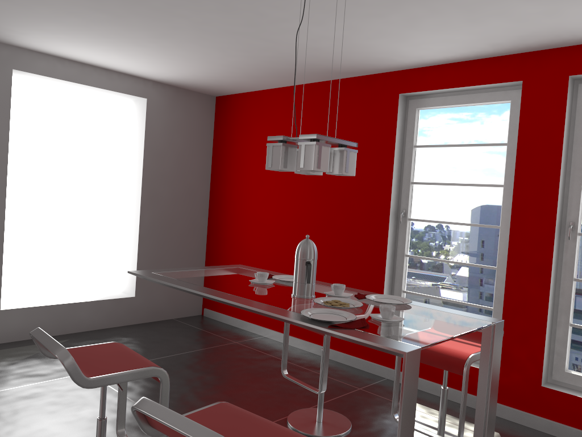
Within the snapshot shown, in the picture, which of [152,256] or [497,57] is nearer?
[497,57]

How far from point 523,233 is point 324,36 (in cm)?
196

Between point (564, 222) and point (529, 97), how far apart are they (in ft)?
2.96

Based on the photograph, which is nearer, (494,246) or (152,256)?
(494,246)

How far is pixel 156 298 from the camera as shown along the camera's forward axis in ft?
18.3

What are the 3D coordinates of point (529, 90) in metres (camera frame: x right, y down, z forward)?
(1.67, -0.90, 3.54)

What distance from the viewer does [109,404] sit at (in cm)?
335

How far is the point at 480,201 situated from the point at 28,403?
3.50 meters

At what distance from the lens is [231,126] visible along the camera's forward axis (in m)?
5.75

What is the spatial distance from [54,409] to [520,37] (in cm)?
384

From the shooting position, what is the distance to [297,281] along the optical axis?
2.30 metres

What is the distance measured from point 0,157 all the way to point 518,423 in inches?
181

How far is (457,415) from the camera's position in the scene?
11.8ft

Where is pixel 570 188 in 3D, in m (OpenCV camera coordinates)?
(1.91, -0.20, 3.44)

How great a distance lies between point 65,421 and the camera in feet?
10.1

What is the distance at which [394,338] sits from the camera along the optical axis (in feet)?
5.57

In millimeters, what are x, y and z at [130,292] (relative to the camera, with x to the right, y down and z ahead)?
(-1734, 801, 5445)

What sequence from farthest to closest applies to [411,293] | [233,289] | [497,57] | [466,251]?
1. [411,293]
2. [466,251]
3. [497,57]
4. [233,289]

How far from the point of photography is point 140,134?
538 cm

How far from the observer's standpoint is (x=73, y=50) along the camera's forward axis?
438 cm

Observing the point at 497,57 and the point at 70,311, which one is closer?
the point at 497,57

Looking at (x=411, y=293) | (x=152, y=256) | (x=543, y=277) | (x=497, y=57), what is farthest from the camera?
(x=152, y=256)

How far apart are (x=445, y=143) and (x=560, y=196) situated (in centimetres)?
99
